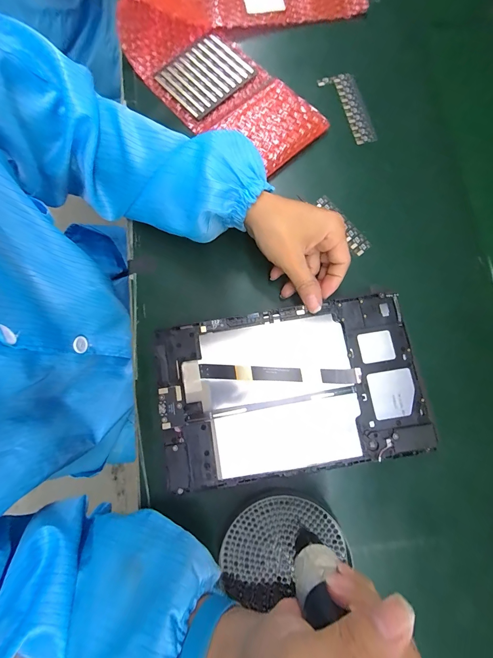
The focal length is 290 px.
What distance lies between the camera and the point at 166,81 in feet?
1.17

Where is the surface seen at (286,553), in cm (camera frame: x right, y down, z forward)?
(3.5, 20.0, 25.7)

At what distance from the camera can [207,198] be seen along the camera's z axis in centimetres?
24.3

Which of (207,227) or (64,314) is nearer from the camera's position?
(207,227)

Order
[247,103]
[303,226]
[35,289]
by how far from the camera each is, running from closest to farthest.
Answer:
[303,226]
[35,289]
[247,103]

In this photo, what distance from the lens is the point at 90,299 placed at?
0.32 m

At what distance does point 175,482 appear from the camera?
0.25 metres

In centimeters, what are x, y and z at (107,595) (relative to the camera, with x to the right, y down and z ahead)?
(-9.8, 18.7, 20.3)

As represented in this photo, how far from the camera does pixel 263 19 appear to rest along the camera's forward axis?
367 mm

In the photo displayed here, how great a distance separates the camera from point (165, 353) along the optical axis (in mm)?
274

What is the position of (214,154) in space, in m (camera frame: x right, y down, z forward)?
(-0.027, -0.144, 0.240)

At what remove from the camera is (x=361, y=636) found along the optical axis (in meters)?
0.13

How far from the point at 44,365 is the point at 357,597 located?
12.69 inches

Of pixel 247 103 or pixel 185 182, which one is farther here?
pixel 247 103

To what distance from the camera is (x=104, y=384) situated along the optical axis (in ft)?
1.23

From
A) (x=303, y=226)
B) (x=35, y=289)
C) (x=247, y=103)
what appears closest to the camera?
(x=303, y=226)

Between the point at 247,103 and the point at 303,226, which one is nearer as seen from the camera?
the point at 303,226

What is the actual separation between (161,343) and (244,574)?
0.22 meters

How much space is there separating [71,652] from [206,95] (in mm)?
531

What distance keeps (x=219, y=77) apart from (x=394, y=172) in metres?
0.24

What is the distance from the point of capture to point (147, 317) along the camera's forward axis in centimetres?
30.8

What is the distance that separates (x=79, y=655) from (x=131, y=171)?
1.227 feet

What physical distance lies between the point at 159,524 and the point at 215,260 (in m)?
0.25
